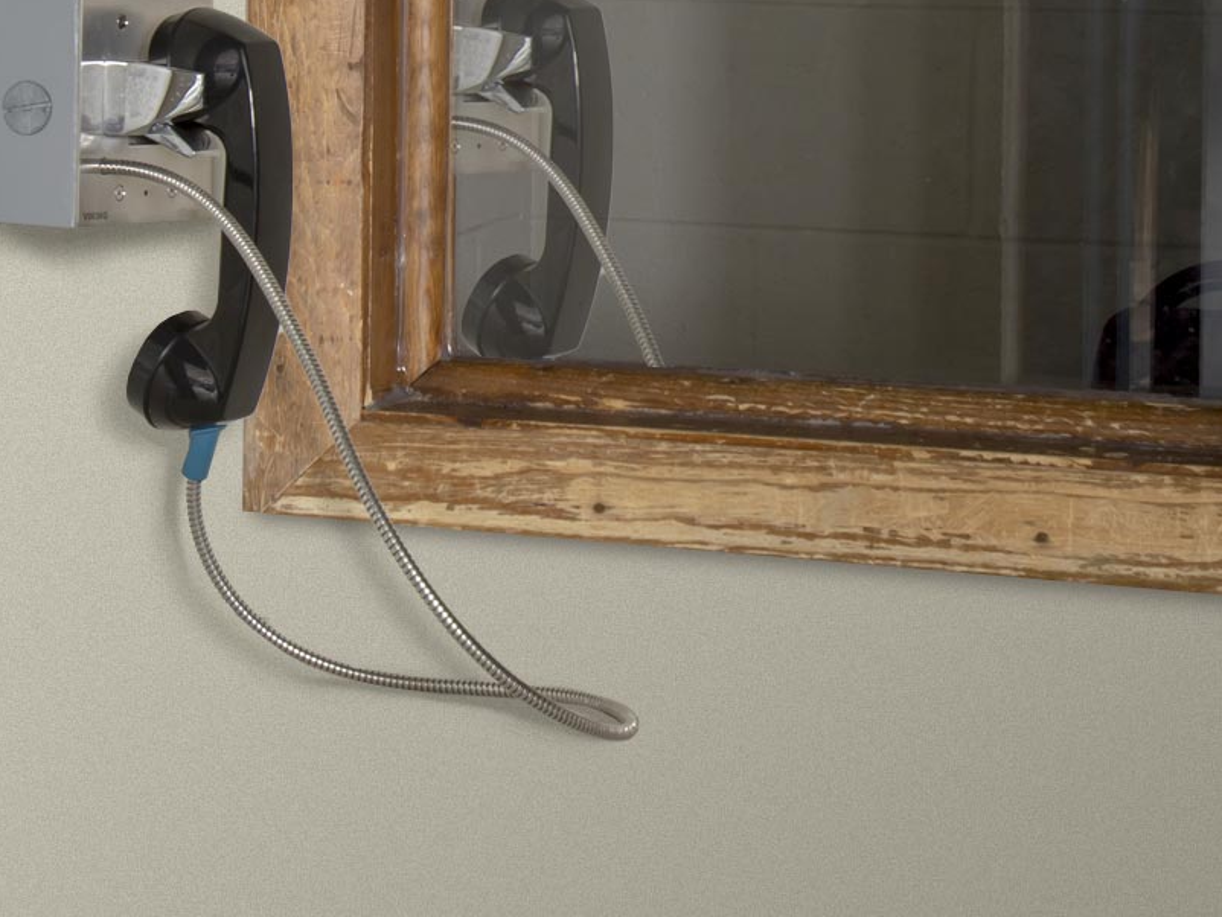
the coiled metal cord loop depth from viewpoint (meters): 1.6
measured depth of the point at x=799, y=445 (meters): 1.6
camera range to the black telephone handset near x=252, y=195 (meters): 1.6
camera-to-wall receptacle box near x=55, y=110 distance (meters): 1.6
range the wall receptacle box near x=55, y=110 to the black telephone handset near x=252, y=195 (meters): 0.1
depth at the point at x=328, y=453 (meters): 1.7
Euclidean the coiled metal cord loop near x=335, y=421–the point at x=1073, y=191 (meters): 0.4
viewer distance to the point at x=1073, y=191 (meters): 1.6
